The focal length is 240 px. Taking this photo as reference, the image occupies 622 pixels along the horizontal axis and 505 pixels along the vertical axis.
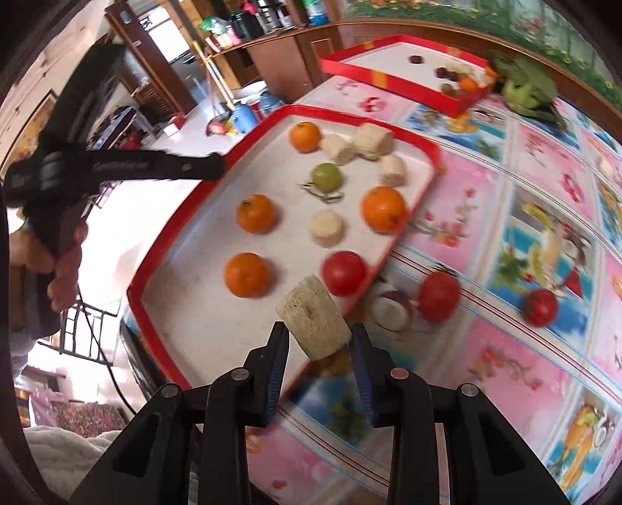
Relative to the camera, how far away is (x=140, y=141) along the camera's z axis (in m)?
2.64

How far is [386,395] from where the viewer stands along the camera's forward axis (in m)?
0.07

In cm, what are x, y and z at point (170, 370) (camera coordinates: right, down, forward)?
(-12.6, 8.8, 16.3)

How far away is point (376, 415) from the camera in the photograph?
6.7 centimetres

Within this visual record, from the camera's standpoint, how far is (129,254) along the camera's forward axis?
1.60 metres

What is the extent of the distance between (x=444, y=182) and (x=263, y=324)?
20.8 cm

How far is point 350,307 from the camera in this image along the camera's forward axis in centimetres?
14.7

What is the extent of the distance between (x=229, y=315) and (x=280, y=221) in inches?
3.79

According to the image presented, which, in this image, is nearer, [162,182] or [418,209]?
[418,209]

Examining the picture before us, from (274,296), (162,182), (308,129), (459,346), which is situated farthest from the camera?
(162,182)

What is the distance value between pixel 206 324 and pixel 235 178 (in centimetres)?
16.8

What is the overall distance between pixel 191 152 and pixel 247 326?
7.747ft

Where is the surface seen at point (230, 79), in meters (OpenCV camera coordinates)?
(-0.724, -1.563, 1.433)

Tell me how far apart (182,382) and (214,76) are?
2.17 meters

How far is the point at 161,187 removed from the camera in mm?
1824

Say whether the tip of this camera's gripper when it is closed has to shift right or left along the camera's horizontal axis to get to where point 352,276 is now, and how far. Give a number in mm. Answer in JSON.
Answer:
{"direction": "right", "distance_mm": 22}

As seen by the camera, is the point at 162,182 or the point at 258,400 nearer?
the point at 258,400

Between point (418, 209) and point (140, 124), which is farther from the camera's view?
point (140, 124)

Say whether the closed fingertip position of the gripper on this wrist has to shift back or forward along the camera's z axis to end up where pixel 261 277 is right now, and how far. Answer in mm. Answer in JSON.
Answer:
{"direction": "forward", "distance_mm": 47}

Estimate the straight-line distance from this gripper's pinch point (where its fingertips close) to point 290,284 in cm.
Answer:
6.9

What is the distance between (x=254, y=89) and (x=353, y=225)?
1841mm

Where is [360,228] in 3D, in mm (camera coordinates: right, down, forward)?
(35, -32, 194)

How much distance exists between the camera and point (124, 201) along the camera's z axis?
2.06 metres

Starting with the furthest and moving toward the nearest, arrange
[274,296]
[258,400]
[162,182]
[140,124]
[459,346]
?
[140,124] → [162,182] → [274,296] → [459,346] → [258,400]

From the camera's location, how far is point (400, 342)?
0.510 ft

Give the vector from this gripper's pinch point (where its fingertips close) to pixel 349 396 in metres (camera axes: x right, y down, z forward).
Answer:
(0.021, 0.054, 0.020)

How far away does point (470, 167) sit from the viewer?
0.635 feet
